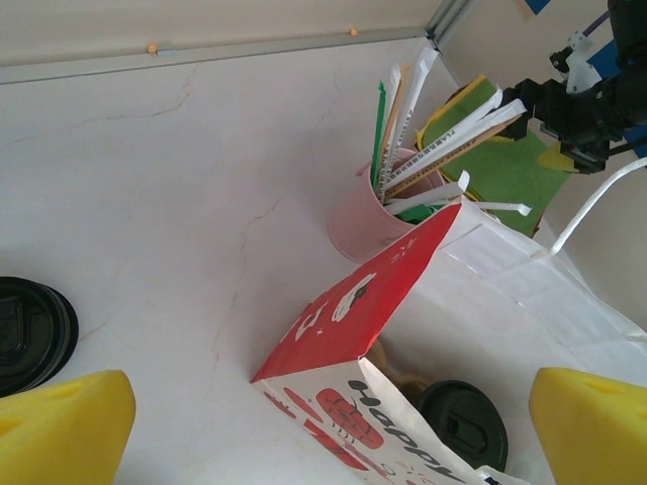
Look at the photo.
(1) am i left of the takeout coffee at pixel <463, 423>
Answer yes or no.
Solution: yes
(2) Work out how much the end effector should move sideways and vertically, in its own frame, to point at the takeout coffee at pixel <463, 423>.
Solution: right by 10.9 centimeters, down by 19.6 centimeters
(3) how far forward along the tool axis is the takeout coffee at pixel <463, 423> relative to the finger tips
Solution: 15.3 centimeters
